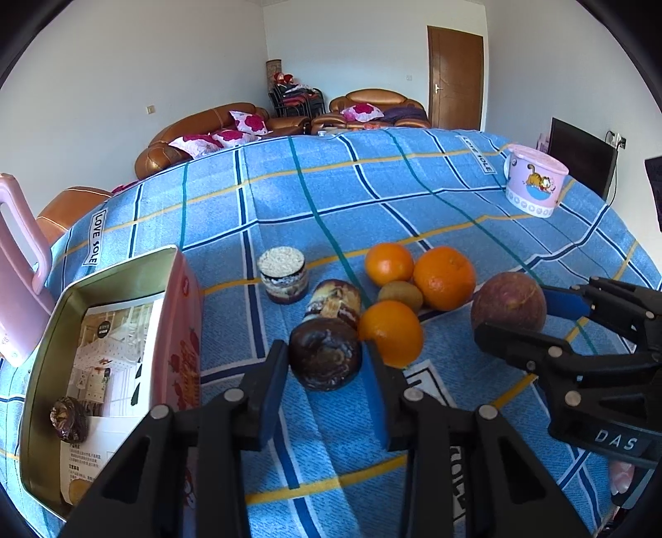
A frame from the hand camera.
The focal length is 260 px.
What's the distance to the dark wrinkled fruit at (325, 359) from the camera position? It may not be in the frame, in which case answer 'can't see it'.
That's 0.115 metres.
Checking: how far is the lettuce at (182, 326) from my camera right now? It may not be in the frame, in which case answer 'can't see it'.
can't see it
